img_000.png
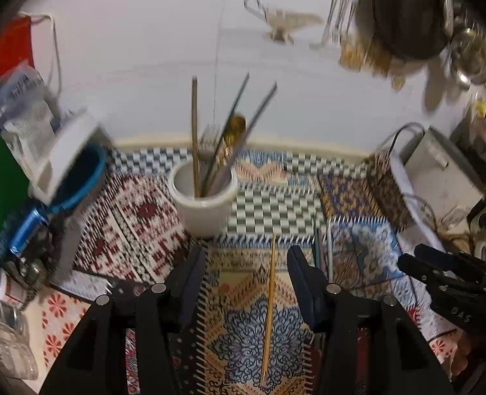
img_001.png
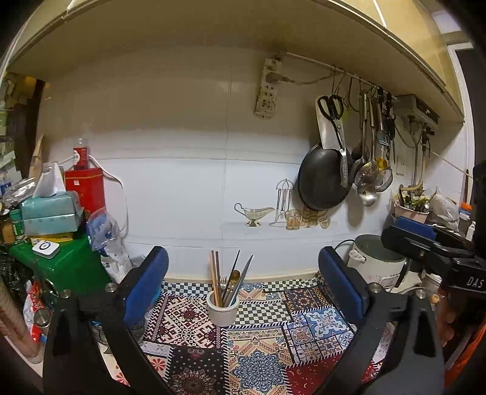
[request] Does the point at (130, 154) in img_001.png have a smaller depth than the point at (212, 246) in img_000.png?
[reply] no
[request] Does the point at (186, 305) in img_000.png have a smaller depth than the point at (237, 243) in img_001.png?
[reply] yes
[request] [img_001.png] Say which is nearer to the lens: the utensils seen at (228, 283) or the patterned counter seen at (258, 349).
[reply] the patterned counter
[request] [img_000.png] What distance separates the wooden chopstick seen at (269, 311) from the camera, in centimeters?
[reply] 23.2 cm
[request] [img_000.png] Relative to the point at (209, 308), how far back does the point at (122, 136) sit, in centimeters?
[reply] 13.3 cm
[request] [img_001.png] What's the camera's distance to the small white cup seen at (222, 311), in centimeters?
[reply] 43.0 cm
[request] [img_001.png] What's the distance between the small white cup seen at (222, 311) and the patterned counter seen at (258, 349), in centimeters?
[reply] 15.2 cm
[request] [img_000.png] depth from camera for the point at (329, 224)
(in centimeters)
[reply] 33.6 cm
